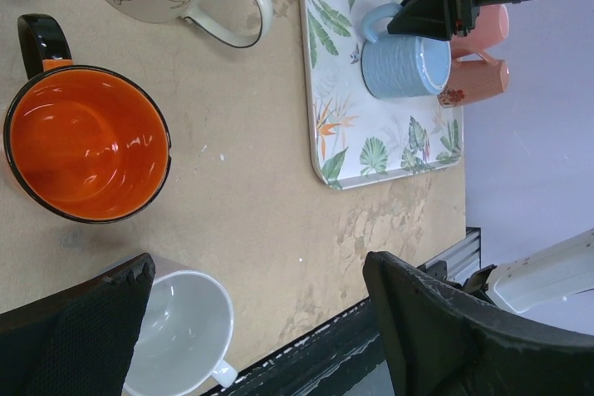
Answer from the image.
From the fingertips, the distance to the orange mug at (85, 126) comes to 20 cm.
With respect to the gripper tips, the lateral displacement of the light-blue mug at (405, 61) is 16 cm right.
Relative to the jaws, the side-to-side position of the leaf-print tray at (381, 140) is 15 cm right.
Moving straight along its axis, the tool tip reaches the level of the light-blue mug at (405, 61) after 35 cm.
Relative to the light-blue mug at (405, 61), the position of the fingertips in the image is lower.
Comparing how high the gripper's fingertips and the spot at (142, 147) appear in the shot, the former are lower.
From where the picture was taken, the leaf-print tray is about 54 cm away.
